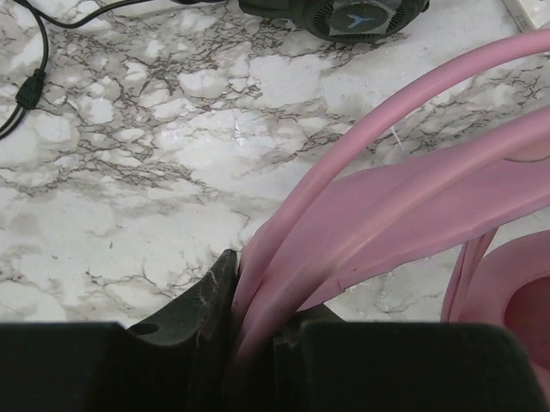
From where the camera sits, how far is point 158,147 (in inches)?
12.42

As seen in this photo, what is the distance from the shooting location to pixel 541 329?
0.479ft

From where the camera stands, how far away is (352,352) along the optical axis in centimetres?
3.3

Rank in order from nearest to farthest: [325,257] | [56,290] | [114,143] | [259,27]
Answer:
1. [325,257]
2. [259,27]
3. [114,143]
4. [56,290]

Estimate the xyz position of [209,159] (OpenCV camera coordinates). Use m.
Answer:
(-0.056, -0.040, 0.315)

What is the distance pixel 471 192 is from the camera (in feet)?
0.295

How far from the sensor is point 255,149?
0.313 meters

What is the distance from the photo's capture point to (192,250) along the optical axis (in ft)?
1.081

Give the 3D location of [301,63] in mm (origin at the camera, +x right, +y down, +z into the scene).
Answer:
(21, -115, 300)

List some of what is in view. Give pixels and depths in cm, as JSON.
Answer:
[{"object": "smooth pink headband", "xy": [463, 197], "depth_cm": 8.9}]

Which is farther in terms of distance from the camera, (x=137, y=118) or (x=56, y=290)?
(x=56, y=290)

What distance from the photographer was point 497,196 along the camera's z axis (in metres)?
0.086

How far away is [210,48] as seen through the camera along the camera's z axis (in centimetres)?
30.1

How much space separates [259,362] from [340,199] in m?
0.046

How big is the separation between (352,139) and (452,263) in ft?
0.877

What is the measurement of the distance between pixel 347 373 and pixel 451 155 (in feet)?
0.265

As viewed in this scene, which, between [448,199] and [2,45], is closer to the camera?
[448,199]

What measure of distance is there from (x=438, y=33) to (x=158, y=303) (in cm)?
32.9
